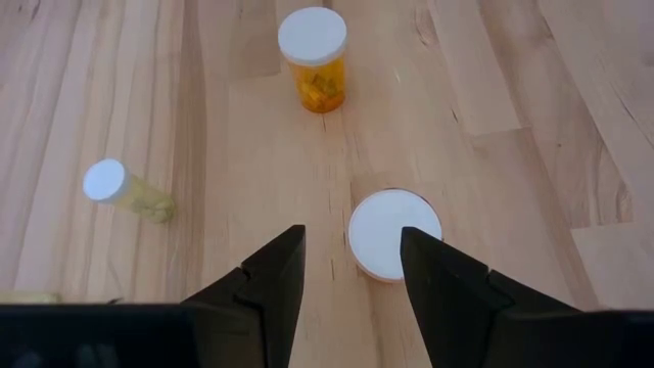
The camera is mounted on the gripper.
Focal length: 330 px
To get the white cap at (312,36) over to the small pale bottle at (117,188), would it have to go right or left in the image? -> left
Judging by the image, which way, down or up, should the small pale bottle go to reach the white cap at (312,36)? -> up
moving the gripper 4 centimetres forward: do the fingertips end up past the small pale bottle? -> No
